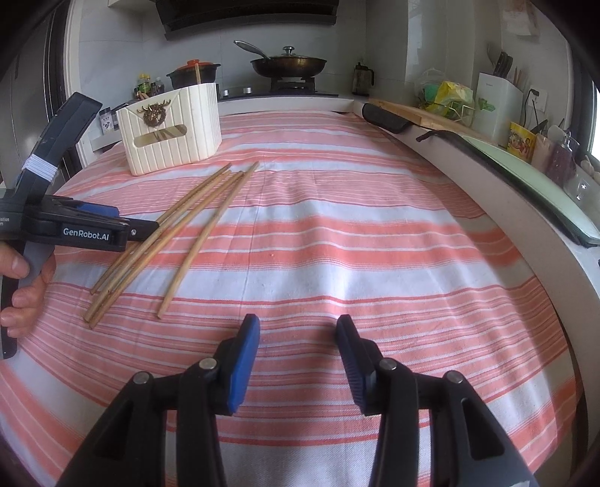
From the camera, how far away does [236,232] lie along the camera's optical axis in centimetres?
18.6

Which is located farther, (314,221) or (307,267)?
(314,221)

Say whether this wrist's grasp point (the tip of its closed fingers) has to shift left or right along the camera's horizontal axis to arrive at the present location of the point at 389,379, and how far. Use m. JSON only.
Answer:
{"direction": "right", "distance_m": 0.031}

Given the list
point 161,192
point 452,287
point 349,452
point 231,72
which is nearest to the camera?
point 349,452

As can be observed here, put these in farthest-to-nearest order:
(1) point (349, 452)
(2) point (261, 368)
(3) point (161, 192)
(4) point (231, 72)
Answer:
1. (4) point (231, 72)
2. (3) point (161, 192)
3. (2) point (261, 368)
4. (1) point (349, 452)

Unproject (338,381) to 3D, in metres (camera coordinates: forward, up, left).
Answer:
(0.100, -0.059, -0.020)

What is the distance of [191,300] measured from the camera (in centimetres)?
13.6

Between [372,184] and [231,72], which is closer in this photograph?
[372,184]

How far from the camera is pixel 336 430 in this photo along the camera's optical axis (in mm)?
81

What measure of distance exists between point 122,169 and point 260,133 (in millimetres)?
287

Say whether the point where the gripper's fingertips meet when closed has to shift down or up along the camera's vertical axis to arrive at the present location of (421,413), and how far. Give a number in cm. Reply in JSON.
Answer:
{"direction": "down", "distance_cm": 4.1}

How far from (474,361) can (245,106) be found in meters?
0.795

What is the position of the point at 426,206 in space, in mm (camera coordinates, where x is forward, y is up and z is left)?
(217, 57, -142)

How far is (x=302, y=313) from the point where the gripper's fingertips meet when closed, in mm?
6

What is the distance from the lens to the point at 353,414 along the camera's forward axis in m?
0.087

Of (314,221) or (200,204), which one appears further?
(200,204)

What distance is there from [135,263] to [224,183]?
13.5cm

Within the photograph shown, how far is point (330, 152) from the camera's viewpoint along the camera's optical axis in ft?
1.059

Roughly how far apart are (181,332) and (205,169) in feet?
0.802

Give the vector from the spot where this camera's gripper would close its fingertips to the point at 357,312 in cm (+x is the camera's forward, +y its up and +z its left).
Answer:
(0.1, 0.5, -3.5)

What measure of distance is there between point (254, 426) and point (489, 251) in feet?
0.791

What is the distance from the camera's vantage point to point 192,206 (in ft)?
0.716

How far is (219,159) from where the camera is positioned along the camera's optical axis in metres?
0.309

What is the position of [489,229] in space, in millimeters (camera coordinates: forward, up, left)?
(195, 34, -222)

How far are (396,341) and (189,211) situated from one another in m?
0.212

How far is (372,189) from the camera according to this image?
24.0 cm

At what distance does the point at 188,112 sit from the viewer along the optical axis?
0.843ft
